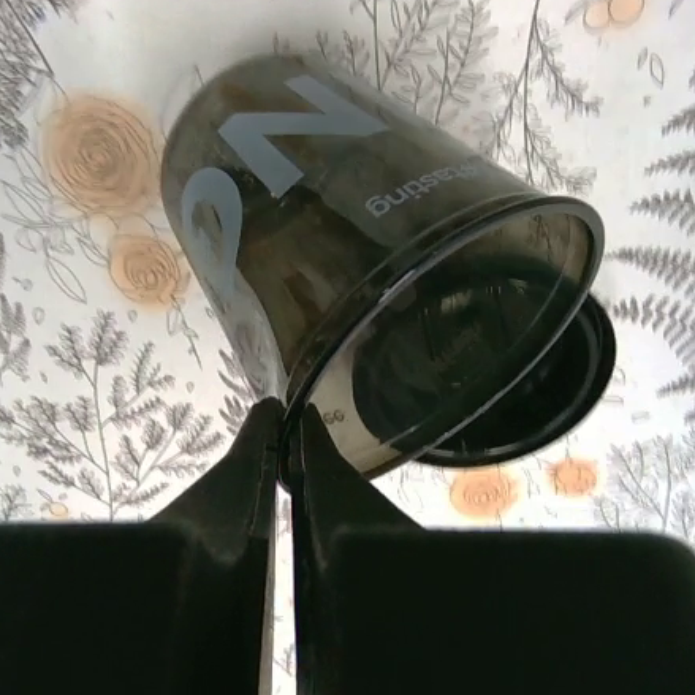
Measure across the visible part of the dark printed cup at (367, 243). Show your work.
Real size ≈ 6.6 cm
Endpoints: (284, 399), (431, 126)
Apparent size = √((431 - 284)² + (399 - 126)²) = 310 px
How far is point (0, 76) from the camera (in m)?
0.193
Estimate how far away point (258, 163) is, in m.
0.136
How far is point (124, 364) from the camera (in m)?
0.248
